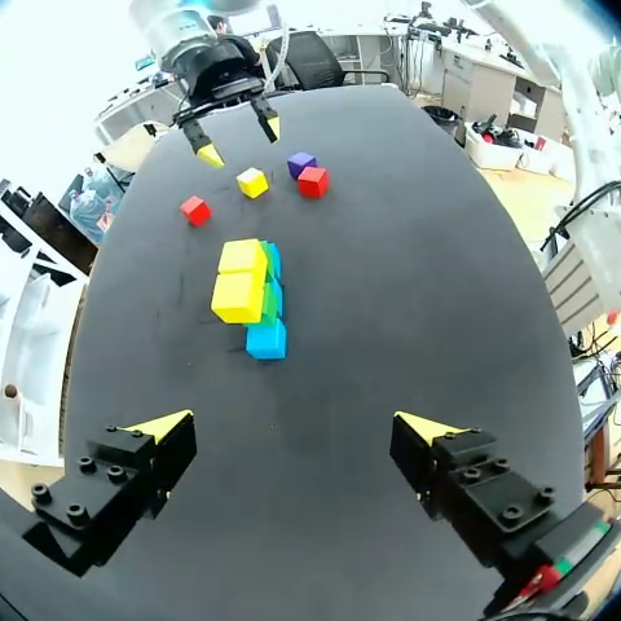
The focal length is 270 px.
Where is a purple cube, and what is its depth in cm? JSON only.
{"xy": [300, 161], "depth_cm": 34.4}
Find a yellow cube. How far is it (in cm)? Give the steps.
Pixel: (237, 291)
Endpoints: (237, 273), (237, 322)
Size in pixels = 322 − 273 = 49 px
Real size ≈ 3.8 cm
Depth = focal length × real size ÷ size in pixels = 270 × 3.8 ÷ 49 = 20.9 cm
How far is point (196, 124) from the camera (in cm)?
27.6
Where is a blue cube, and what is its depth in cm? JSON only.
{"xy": [267, 337], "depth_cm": 24.2}
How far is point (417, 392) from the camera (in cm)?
22.3
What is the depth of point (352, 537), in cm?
17.9
